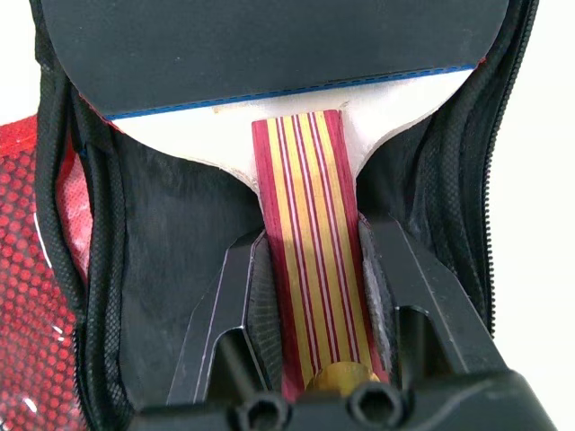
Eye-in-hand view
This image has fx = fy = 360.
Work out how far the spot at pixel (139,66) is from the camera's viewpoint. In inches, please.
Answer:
3.8
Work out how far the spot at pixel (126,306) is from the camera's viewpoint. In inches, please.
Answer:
4.3
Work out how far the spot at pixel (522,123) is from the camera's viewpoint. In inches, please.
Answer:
4.2
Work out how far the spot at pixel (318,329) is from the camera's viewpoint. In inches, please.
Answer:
3.3
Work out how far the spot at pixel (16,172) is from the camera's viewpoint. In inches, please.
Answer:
4.8
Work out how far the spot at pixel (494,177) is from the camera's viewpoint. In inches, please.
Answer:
4.1
